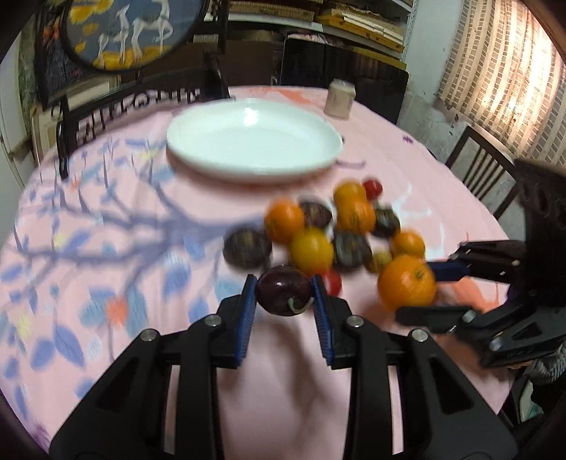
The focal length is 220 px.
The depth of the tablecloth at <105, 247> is 16.0 cm.
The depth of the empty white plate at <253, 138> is 32.0 cm.
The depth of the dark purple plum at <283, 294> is 10.6 cm.
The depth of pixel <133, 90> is 28.2 cm.
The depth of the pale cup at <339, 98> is 42.7 cm.
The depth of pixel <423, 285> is 11.7 cm.
